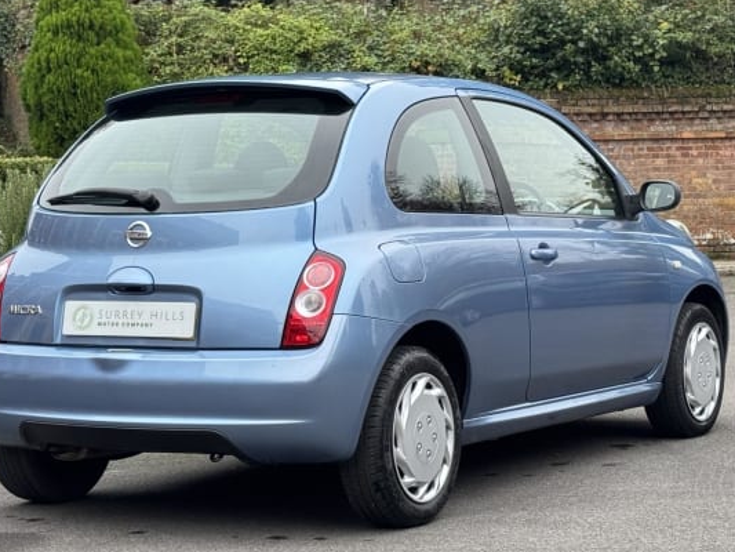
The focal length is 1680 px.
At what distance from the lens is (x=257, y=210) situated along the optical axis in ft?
20.0

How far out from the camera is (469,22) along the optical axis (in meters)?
22.9

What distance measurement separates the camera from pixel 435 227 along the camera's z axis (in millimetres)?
6573

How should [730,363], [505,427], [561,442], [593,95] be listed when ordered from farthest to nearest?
[593,95]
[730,363]
[561,442]
[505,427]

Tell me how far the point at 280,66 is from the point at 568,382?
46.6 feet

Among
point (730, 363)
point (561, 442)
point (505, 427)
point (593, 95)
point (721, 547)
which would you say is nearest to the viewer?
point (721, 547)

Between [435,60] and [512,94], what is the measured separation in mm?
14245

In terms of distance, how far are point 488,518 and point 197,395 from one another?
4.38 feet

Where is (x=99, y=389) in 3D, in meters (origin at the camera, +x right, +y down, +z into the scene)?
(-0.96, 0.41, 6.02)

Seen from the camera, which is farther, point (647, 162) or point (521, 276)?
point (647, 162)

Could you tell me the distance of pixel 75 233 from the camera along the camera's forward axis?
639cm

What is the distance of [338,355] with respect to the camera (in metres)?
5.86

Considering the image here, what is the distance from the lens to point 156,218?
621cm

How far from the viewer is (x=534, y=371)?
23.2 feet

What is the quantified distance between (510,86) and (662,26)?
2218mm

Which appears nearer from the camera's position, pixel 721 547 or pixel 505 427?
pixel 721 547

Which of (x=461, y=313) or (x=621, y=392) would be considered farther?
(x=621, y=392)

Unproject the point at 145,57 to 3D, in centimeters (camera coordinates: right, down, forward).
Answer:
(-290, -285, 2184)

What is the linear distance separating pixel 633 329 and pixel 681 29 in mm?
15298

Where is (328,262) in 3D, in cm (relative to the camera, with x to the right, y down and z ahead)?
(-14, -5, 596)

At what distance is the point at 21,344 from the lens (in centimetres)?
631

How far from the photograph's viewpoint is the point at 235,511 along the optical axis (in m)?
6.75

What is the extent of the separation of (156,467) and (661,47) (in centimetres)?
1532
